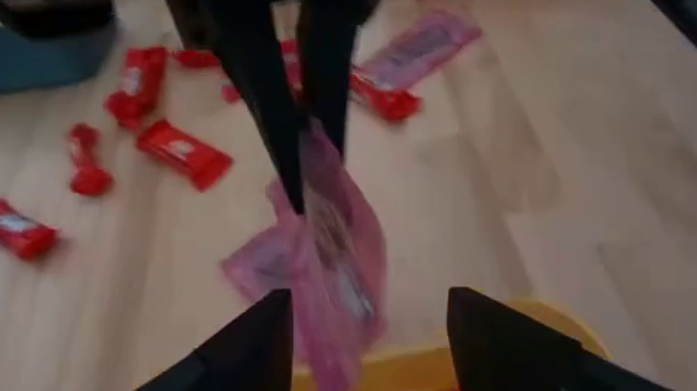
[request] Give the depth of the spot at pixel (12,173) relative to the camera. I need it in cm. Round it. Spell it out.
[reply] forty-two centimetres
[request] What's the depth of the spot at pixel (96,359) in this frame in cm? Round it. Spell it out.
[reply] thirty centimetres
[request] farther from camera: the spot at pixel (526,48) or the spot at pixel (283,370)?
[reply] the spot at pixel (526,48)
[request] Find the distance between the spot at pixel (239,140) and the camera. I need it in cm. Round it. Spell it out.
[reply] forty-one centimetres
[request] What's the distance to the spot at pixel (535,69) from the camera position in cm? Round it. Spell it out.
[reply] forty-two centimetres
[request] Checking: how far is the spot at pixel (192,182) from my camera right now in cm? Round it. Spell it out.
[reply] thirty-eight centimetres
[request] What is the direct line distance between the spot at pixel (12,173) and the spot at pixel (535,69) in cm? Round it. Spell it out.
[reply] forty-seven centimetres
